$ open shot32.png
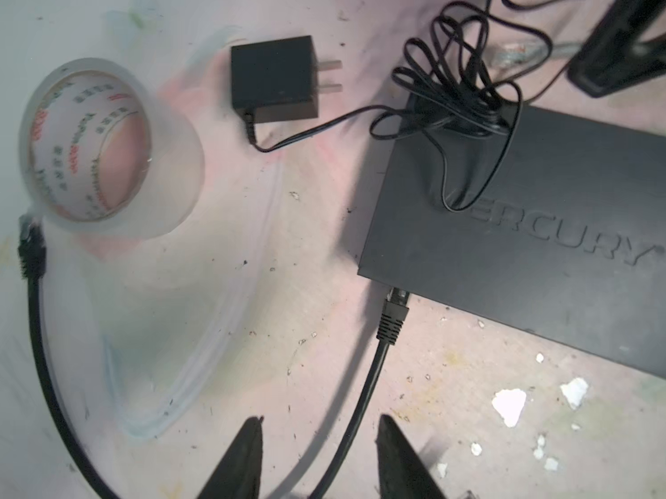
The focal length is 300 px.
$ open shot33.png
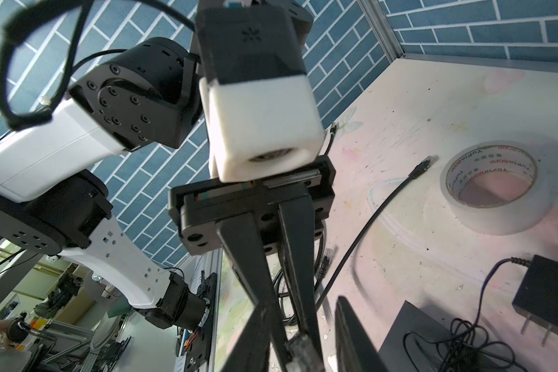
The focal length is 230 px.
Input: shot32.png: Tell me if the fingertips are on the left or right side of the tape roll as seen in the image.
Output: right
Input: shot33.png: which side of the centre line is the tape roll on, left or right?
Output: right
